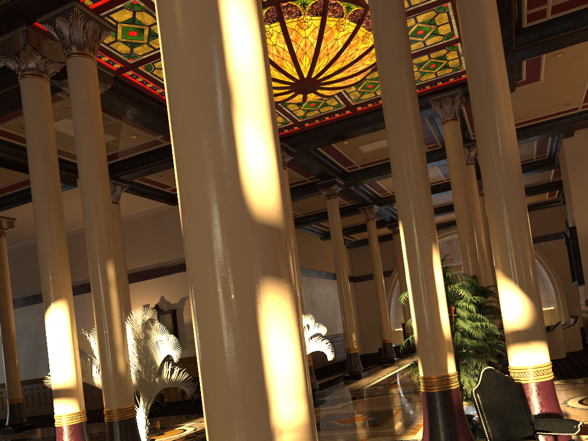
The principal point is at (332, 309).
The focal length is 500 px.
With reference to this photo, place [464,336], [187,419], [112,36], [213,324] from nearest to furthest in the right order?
[213,324] < [464,336] < [112,36] < [187,419]

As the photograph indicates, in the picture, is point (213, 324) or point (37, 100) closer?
point (213, 324)

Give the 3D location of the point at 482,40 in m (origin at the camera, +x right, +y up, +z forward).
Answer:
(1.30, 2.42, 4.49)

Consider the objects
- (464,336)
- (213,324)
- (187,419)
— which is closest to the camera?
(213,324)

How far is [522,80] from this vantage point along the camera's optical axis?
10.6m

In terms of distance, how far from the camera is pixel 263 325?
1.48m

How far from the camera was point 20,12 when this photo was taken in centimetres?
612

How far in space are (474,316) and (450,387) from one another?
4.06 ft

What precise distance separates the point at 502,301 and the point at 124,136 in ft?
30.4

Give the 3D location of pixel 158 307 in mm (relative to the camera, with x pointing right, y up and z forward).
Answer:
(-5581, 63, 15958)

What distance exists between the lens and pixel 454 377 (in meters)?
4.68

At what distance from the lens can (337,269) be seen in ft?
48.0

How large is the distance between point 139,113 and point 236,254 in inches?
352

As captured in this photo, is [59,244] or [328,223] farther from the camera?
[328,223]

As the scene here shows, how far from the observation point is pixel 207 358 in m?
1.51

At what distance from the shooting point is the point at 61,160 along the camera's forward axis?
11.2m

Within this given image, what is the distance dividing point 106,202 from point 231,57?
5.38m

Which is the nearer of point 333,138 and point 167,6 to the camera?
point 167,6

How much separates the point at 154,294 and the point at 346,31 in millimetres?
11161

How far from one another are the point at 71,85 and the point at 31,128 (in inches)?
32.4

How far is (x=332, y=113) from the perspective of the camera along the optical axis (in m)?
10.8

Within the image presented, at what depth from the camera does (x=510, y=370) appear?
452cm

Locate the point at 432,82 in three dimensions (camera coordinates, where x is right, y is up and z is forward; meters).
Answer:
(1.93, 4.58, 10.07)
